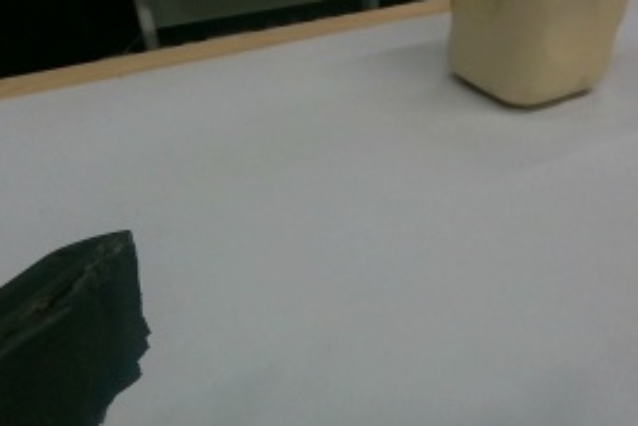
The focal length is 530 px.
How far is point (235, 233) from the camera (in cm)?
23.4
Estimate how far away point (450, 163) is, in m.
0.276
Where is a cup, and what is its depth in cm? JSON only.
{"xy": [542, 20], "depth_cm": 27.9}
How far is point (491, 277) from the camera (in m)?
0.210
